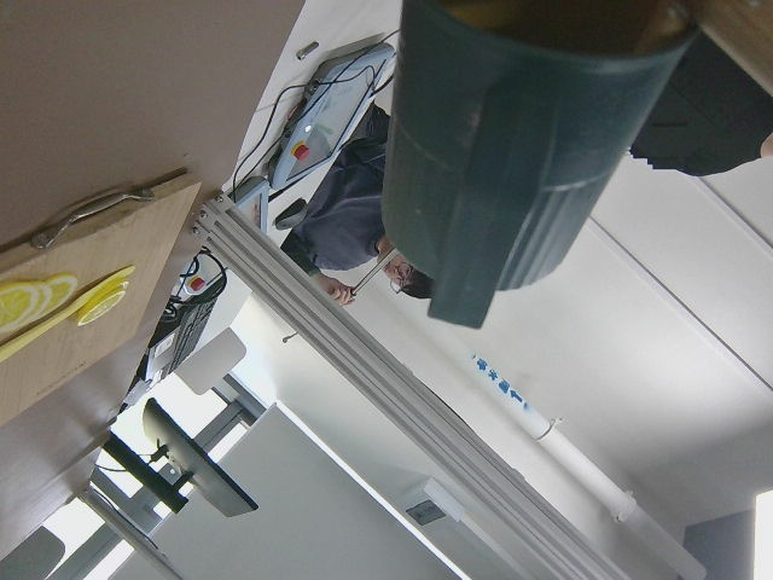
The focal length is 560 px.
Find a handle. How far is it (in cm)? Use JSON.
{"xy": [46, 236], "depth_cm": 44.3}
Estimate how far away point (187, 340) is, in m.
1.52
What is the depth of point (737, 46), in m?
0.14
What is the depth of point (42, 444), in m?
0.89
